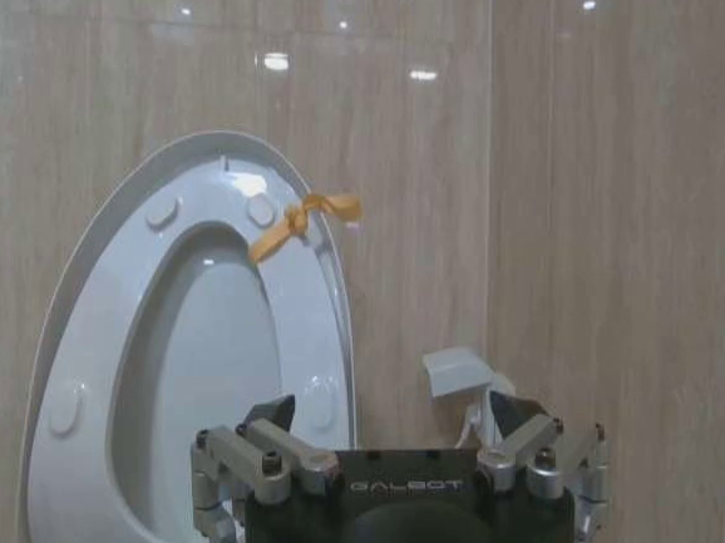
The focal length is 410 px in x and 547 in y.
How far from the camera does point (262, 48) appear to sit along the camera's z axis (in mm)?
810

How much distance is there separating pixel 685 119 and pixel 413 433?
617 mm

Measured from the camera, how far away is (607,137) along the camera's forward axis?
460 millimetres

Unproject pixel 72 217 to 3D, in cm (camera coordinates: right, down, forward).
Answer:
(-56.4, -7.8, 79.4)

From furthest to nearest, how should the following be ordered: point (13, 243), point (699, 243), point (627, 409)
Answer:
point (13, 243)
point (627, 409)
point (699, 243)

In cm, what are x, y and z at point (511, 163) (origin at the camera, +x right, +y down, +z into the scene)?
(27.5, -15.0, 73.8)

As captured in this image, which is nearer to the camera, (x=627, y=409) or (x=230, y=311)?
(x=627, y=409)

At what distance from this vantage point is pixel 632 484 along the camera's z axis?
39.7 centimetres

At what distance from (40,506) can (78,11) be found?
2.214 ft

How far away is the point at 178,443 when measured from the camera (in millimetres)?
525

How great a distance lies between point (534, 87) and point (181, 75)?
2.157ft

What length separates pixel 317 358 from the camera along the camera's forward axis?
1.603 ft

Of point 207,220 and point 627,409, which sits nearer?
point 627,409

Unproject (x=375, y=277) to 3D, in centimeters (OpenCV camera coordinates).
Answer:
(2.6, 1.0, 83.7)

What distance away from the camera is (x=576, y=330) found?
510mm

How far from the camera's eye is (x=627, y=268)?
41.8 cm

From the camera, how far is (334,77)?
32.42 inches

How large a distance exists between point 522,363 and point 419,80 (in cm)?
47.1

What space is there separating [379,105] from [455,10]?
0.221 m

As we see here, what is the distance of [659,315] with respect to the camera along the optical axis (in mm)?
371

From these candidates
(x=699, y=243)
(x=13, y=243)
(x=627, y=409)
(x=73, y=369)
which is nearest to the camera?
(x=699, y=243)

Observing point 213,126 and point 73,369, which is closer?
point 73,369

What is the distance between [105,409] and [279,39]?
0.591 m
